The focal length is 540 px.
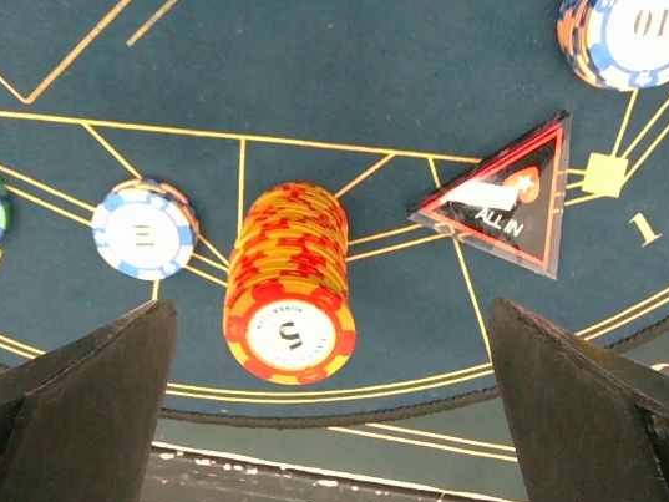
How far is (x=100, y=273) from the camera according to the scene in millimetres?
234

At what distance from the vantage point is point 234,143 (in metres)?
0.207

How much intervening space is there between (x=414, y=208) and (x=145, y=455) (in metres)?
0.135

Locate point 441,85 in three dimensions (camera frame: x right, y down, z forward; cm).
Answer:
(3.9, -6.1, 19.7)

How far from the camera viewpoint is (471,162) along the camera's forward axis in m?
0.211

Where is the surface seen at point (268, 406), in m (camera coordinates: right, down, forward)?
(-0.033, 0.078, 0.272)

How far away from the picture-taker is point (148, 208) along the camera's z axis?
209mm

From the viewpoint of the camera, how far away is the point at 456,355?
25.7 cm

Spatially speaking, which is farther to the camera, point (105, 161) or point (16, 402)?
point (105, 161)

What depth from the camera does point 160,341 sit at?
5.26 inches

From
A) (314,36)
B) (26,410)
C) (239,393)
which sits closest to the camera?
(26,410)

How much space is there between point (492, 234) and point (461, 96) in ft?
0.185

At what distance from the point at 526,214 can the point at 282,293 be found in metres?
0.109

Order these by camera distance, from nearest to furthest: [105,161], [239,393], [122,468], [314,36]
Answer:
[122,468] → [314,36] → [105,161] → [239,393]

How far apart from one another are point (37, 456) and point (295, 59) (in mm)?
154

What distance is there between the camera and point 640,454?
0.078 m

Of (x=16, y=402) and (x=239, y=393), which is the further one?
(x=239, y=393)

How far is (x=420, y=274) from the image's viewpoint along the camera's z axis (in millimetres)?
236

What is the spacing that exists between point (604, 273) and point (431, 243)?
0.079 m

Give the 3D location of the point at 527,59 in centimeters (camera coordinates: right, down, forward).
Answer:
(6.9, -6.9, 19.3)

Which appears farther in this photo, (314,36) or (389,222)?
(389,222)

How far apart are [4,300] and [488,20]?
9.17 inches

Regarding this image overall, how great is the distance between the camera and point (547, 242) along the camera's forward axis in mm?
219
